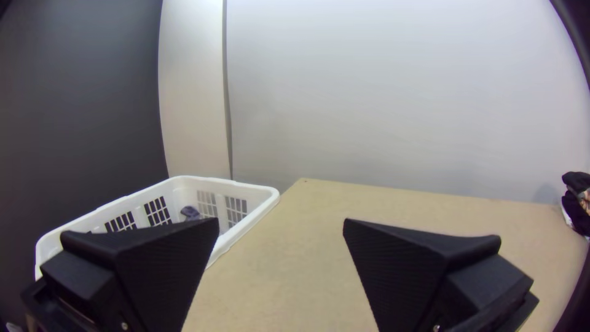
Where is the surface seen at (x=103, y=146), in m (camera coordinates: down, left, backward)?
(-0.110, 0.810, -0.717)

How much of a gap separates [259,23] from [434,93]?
0.644m

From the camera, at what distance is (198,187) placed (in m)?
0.615

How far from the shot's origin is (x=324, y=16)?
21.48 inches

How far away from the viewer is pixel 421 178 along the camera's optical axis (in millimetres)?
570

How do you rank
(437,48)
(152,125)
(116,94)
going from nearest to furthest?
1. (437,48)
2. (116,94)
3. (152,125)

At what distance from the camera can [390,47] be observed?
1.615 feet

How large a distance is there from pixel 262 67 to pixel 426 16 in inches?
23.81

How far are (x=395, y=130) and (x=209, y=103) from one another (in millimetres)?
747

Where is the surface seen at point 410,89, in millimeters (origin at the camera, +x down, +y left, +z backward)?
(-239, -387, -509)

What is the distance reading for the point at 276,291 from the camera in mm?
208

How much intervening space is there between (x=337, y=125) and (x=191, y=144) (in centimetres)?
72.2

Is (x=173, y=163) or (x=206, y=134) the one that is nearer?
(x=206, y=134)

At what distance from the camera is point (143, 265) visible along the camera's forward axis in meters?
0.048

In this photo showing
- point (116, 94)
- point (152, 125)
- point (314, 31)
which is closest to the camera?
point (314, 31)

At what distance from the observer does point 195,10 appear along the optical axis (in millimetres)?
745

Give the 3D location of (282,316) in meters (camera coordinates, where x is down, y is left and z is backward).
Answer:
(0.147, -0.002, -0.175)

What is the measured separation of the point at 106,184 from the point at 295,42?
3.336ft

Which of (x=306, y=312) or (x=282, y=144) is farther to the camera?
(x=282, y=144)

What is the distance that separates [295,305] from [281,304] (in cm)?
1.4

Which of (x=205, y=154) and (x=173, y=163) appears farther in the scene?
(x=173, y=163)

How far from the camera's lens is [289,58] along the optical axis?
2.141 feet

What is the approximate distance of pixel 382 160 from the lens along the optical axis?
61.7 centimetres
